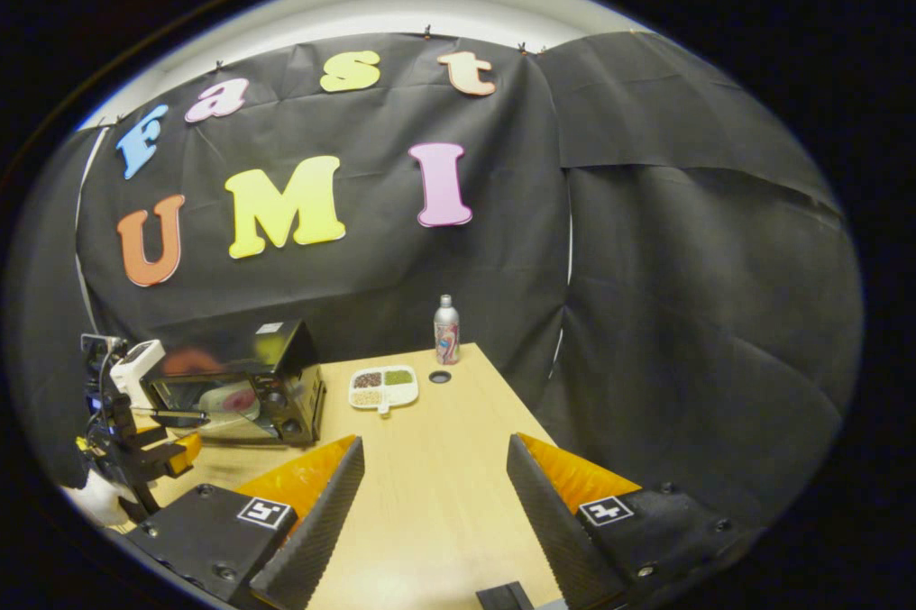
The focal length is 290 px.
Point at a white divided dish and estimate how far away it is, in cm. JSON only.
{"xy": [381, 396], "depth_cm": 60.3}
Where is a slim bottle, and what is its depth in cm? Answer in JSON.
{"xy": [446, 321], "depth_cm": 66.5}
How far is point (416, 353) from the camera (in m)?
0.80
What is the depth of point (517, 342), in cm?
92.0
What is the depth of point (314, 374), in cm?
57.8
